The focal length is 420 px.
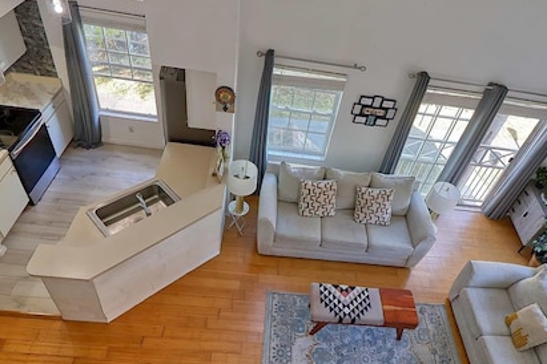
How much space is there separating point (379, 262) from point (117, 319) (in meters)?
3.21

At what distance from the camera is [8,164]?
5.12 m

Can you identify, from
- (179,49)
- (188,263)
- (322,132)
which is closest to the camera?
(179,49)

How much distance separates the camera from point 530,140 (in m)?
5.71

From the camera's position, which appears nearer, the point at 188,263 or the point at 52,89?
the point at 188,263

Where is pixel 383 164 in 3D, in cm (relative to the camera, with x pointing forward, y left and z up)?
(589, -159, 25)

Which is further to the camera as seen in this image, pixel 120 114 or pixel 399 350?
pixel 120 114

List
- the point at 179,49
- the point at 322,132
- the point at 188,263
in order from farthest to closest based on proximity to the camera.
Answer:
the point at 322,132 → the point at 188,263 → the point at 179,49

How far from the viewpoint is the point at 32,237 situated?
5.27 m

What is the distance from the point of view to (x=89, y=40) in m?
5.85

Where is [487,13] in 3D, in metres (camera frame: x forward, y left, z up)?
(4.67, -2.42, 1.89)

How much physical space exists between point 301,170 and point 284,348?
222 cm

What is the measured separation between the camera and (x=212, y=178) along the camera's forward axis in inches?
200

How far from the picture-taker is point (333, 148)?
593cm

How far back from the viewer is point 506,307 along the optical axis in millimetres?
4592

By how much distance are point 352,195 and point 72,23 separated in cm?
409

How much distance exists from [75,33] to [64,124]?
1.35m

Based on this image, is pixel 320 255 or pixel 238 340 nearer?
pixel 238 340

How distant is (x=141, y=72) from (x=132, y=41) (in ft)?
1.38

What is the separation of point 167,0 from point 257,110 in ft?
6.04

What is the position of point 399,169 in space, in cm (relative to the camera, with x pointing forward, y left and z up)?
(622, -193, 18)

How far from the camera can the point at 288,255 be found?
535 cm

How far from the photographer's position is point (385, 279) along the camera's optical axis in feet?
17.2
